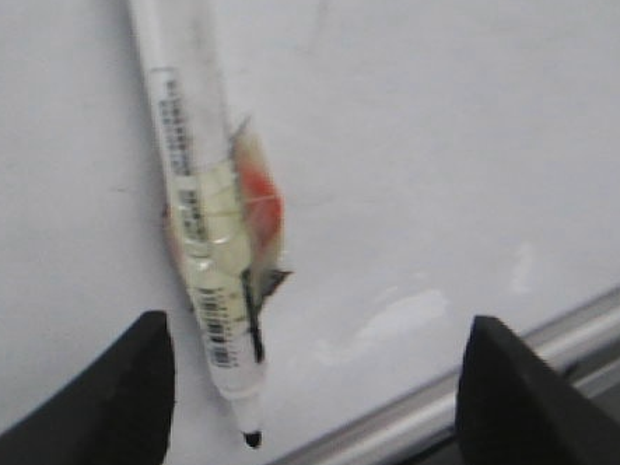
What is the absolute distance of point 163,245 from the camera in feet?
0.59

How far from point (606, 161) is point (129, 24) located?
14.8cm

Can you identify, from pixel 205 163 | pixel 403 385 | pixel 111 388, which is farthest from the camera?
pixel 403 385

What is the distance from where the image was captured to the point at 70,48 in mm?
153

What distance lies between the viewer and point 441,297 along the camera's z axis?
21.8cm

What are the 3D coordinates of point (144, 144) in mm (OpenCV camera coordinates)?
(-40, -21, 167)

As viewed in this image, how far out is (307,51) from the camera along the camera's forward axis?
0.556 feet

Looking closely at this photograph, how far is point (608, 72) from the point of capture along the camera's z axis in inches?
7.80

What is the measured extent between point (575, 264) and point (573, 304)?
0.02 metres

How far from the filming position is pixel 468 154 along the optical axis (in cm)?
19.7

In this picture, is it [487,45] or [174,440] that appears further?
[174,440]

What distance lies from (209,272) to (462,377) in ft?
0.21

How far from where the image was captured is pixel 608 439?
0.08 meters

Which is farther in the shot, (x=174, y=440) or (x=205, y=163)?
(x=174, y=440)

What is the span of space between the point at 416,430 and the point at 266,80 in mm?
128

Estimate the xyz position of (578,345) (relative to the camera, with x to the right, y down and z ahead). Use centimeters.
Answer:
(9.2, 3.8, 24.0)

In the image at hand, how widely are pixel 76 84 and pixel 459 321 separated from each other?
0.14m

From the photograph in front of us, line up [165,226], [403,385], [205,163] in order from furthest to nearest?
[403,385] → [165,226] → [205,163]

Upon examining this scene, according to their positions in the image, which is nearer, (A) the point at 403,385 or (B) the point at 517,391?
(B) the point at 517,391

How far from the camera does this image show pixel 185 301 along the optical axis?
0.619 ft

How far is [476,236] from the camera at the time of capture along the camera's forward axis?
0.693 feet

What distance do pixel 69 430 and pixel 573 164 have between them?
0.17 metres

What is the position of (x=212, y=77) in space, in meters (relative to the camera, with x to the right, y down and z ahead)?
(-0.020, -0.031, 0.137)
